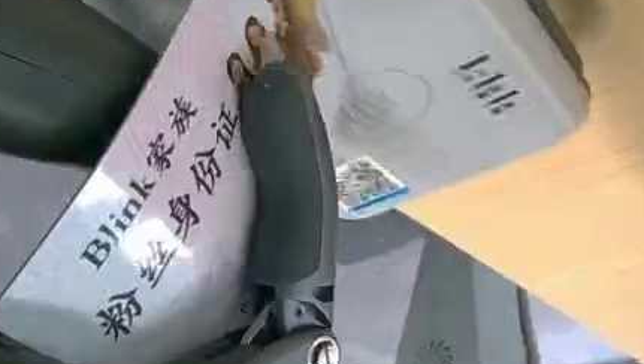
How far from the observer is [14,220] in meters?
1.76

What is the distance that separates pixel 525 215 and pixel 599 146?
0.160 feet

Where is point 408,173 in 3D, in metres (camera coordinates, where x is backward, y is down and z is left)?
(-0.187, -0.002, -0.024)

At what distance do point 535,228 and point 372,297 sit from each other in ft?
6.36

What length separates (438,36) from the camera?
0.14 m

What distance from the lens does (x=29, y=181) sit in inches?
62.48

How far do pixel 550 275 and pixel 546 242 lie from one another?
3.8 centimetres

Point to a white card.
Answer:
(159, 209)

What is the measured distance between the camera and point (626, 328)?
38.8cm

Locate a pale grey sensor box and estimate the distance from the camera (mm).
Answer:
(389,26), 140 mm

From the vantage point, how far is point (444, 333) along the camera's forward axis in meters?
1.27

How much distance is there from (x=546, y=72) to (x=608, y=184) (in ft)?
0.38

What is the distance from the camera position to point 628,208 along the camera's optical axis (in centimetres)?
26.9

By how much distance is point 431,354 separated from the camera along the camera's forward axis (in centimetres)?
125.8

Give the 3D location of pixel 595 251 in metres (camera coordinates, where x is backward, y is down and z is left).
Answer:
(-0.300, 0.032, -0.123)

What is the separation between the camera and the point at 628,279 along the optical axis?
0.33 meters
